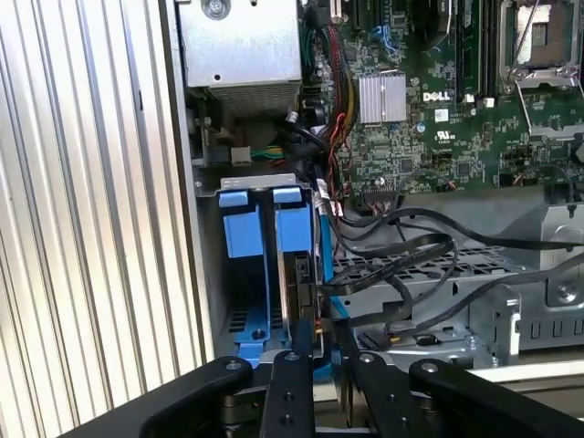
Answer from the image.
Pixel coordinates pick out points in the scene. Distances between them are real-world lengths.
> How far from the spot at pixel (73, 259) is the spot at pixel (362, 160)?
31.0cm
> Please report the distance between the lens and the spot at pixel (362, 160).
35.1cm
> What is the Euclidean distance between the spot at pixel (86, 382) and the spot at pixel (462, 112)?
48.2cm
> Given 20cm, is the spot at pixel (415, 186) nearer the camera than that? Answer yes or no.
No
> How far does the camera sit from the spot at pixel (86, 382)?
38.7cm
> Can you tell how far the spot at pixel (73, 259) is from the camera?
36.9cm
